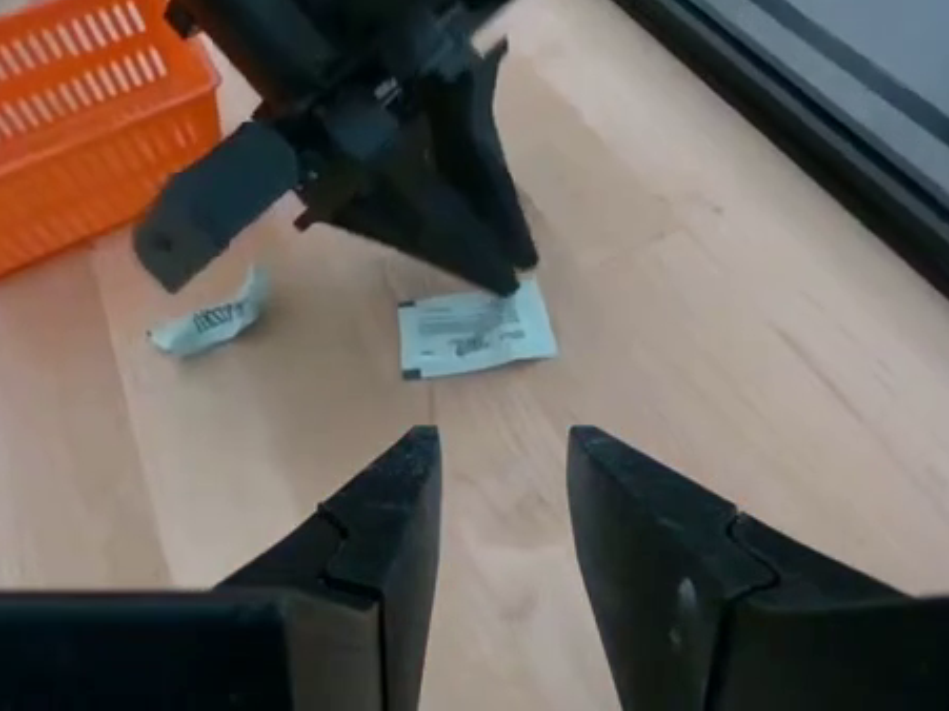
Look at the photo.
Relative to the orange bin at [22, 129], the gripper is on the right.
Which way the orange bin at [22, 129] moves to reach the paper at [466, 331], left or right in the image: right.
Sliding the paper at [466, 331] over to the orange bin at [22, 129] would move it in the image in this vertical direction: up.
